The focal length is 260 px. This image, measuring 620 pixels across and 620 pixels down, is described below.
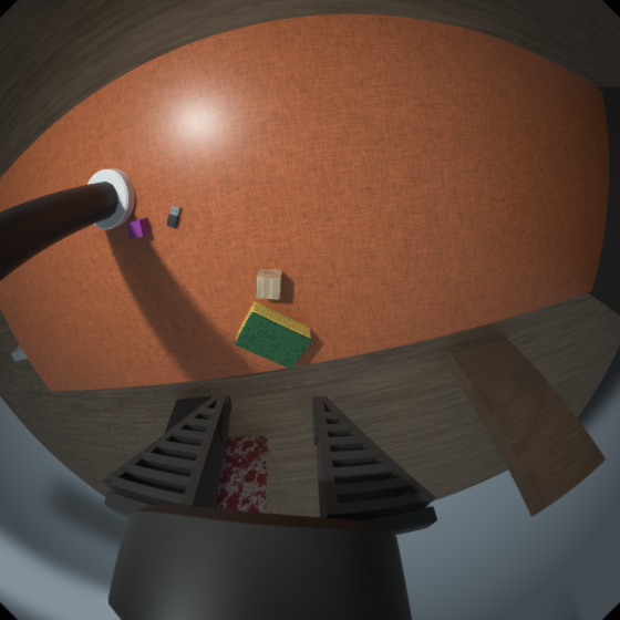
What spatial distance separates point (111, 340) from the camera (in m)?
0.41

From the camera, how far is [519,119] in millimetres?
254

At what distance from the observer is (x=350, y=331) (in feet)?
1.41

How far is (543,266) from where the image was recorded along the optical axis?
1.276 feet

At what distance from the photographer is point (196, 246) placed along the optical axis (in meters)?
0.34

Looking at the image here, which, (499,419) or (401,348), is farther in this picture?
(401,348)

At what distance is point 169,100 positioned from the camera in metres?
0.24

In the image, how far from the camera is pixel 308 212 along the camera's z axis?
0.33 m

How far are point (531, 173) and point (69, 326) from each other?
92.7cm

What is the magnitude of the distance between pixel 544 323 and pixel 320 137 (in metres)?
2.24

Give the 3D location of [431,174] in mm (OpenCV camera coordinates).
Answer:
(170, -190, 310)

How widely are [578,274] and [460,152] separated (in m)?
0.47

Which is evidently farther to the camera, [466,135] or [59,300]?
[59,300]

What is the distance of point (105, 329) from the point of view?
39.7 centimetres

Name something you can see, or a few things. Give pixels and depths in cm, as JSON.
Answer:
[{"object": "plug", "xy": [173, 217], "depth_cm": 31.2}, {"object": "sponge", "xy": [272, 336], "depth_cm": 37.9}, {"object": "cube", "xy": [269, 283], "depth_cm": 34.5}]

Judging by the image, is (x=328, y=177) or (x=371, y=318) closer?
(x=328, y=177)

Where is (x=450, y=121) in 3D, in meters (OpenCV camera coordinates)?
(0.197, -0.266, 0.270)

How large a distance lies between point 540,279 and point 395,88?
1.514 feet
